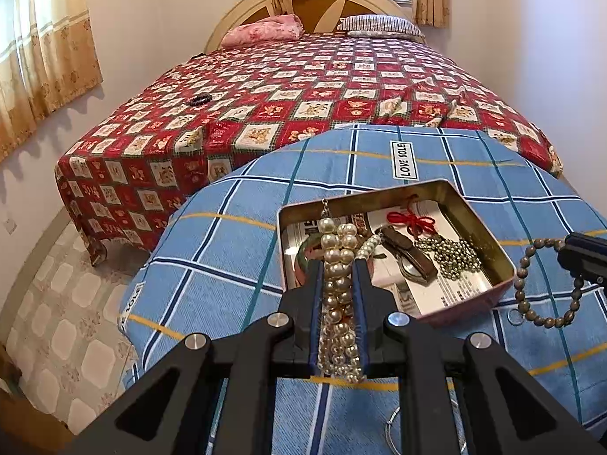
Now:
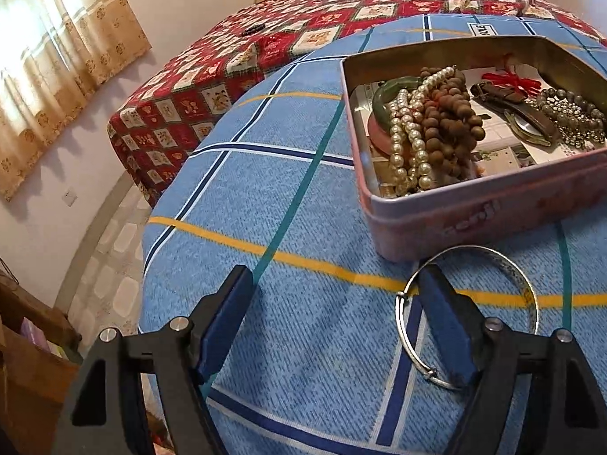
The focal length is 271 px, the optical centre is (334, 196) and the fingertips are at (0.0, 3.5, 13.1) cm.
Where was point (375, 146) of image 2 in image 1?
[298, 281]
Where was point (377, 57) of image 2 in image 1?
[304, 206]
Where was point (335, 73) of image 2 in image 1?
[271, 200]
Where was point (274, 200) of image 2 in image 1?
[231, 319]
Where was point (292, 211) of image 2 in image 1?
[244, 327]
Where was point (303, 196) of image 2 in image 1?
[251, 317]
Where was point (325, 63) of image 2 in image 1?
[263, 186]
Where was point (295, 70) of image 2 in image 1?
[239, 188]
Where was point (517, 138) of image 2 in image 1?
[402, 276]
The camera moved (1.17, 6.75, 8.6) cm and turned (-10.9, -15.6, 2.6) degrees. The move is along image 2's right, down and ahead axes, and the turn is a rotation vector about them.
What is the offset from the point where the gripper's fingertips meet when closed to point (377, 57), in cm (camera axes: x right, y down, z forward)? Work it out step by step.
In image 1: (304, 206)
Lens distortion: too large to triangulate
Depth ≈ 19.5 cm
Right of the camera ≈ 3.4 cm
Down from the camera ≈ -11.1 cm
From the fingertips = (right, down, depth) - fingertips = (3.4, -11.1, 19.5) - (0.0, 3.5, 13.1) = (3.4, -14.6, 6.4) cm
Would the fingertips close on that exact spot? no
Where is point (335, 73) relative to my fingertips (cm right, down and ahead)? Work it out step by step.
In image 1: (271, 200)
Lens distortion: too large to triangulate
Depth ≈ 26.0 cm
Right of the camera ≈ 0.1 cm
Down from the camera ≈ -12.8 cm
From the fingertips = (right, down, depth) - fingertips = (0.1, -12.8, 26.0) - (0.0, 3.5, 13.1) = (0.1, -16.3, 12.9) cm
Would the fingertips close on that exact spot? no
